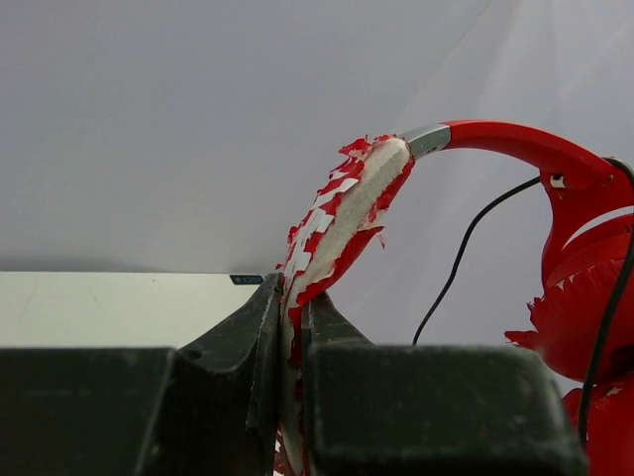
Compare the depth of point 372,22 and point 270,349. Which is farther? Point 372,22.
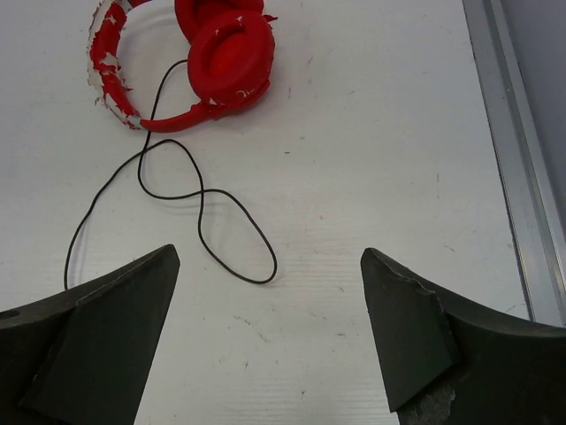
Compare the depth of point 5,139 and point 80,253. Which is farther? Point 5,139.
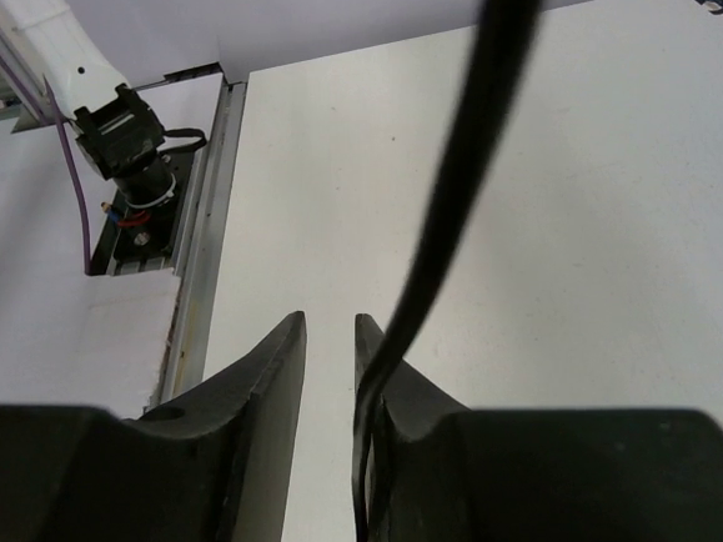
Compare the depth of point 75,125 and point 561,440. Which is farther? Point 75,125.
